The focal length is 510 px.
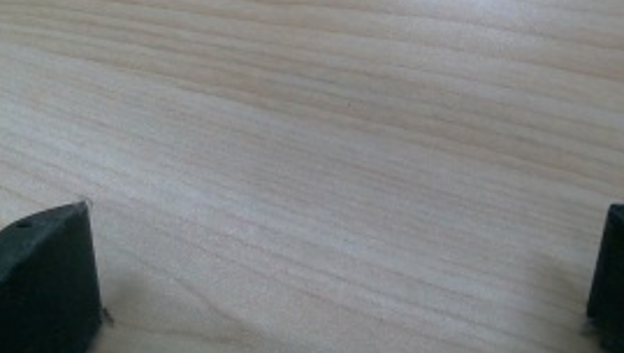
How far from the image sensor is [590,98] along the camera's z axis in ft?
0.40

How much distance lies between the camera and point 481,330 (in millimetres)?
97

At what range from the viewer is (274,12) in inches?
5.26

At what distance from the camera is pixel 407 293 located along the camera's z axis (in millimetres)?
100

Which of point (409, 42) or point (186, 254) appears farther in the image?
point (409, 42)

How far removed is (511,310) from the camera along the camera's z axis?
0.324 feet

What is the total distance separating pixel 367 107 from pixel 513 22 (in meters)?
0.05

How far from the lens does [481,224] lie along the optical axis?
0.11 metres

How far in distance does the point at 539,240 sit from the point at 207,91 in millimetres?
81

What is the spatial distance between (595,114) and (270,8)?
8.5 centimetres

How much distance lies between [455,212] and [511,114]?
3.0 cm

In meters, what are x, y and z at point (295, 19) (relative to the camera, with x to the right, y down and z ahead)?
(-0.004, -0.041, 0.132)

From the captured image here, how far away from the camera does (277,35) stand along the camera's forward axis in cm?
13.0

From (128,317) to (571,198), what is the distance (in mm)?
96

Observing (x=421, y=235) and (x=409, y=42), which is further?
(x=409, y=42)

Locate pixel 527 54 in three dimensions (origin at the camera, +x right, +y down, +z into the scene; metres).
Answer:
(0.054, -0.031, 0.129)

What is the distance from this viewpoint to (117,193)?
0.11 m

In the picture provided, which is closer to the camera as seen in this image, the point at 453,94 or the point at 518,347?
the point at 518,347

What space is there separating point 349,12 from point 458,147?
47 mm

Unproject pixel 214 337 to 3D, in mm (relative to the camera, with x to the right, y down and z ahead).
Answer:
(-19, 31, 96)

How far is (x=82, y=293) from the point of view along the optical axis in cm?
7.9
